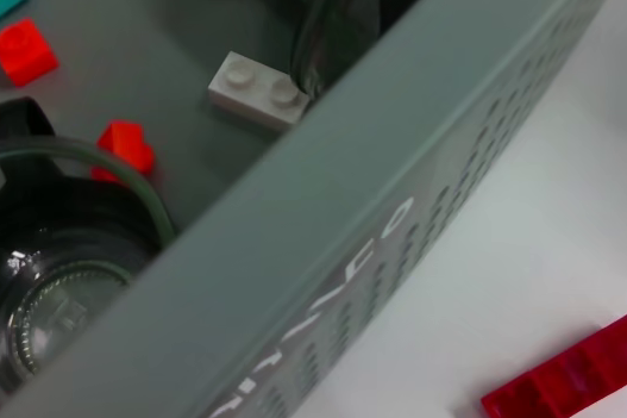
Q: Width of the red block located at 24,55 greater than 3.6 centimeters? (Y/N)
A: N.
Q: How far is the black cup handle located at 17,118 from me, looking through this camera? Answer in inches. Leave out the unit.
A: 8.0
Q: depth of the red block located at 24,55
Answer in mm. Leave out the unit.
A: 238
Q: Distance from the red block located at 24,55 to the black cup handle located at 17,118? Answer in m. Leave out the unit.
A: 0.043
